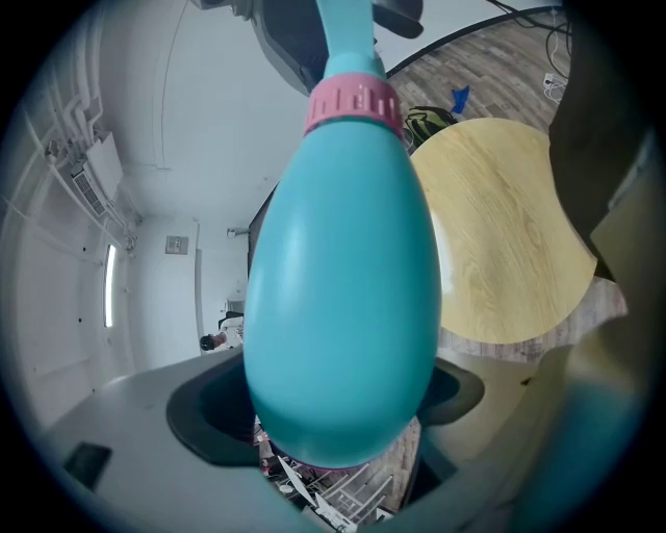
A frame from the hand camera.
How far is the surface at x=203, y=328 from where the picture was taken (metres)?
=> Around 3.25 metres.
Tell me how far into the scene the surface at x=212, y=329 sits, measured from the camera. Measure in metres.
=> Around 3.40 metres.
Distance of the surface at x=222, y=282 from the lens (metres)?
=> Around 3.90 metres.
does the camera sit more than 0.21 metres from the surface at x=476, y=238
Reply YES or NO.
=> YES.
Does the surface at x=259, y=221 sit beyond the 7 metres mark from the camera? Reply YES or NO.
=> NO.
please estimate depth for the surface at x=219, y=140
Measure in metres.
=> Around 1.71 metres.
